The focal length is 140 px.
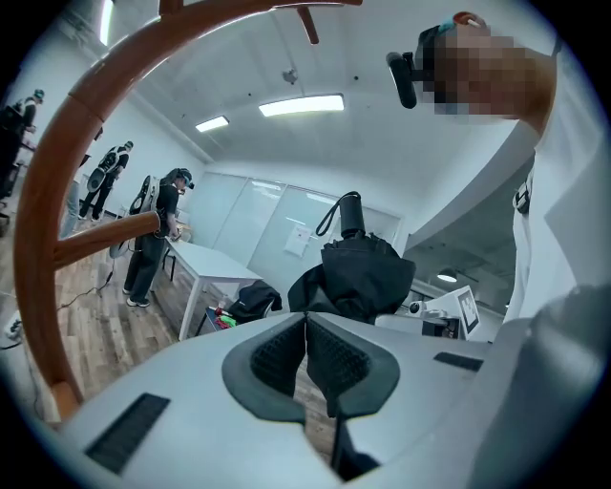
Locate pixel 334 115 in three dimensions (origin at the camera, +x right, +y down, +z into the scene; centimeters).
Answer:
(55.7, -242.6, 224.3)

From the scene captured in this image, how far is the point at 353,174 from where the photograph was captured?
261.8cm

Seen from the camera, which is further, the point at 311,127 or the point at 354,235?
the point at 311,127

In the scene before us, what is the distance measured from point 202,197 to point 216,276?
377.3 centimetres

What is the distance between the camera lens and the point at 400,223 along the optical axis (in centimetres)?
212.1

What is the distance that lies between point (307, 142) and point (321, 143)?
35.3 cm

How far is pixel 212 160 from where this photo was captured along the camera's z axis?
4.134 metres

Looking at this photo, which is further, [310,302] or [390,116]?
[390,116]

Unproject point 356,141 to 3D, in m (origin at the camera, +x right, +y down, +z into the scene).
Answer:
(1.067, -2.074, 2.597)

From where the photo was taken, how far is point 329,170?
2.782 m

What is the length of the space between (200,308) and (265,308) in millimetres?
1370

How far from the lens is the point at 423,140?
186.6cm

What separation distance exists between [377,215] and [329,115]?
85.29 inches

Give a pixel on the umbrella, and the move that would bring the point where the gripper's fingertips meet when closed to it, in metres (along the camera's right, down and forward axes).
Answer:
[354,272], offset (0.043, -0.019, 0.035)

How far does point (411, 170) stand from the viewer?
2258mm

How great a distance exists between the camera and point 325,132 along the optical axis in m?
2.681

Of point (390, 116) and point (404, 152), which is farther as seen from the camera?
point (404, 152)

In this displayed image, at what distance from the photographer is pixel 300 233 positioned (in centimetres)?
254.1
